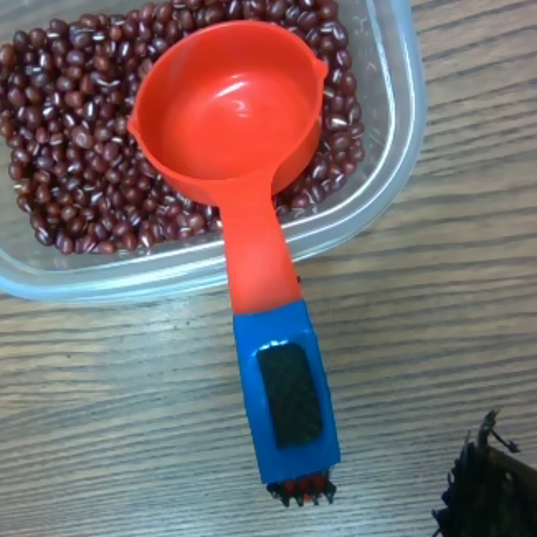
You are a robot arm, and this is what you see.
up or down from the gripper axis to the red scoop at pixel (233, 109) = Up.
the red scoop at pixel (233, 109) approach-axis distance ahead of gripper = 5.4 in.
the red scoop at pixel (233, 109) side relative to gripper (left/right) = Right.
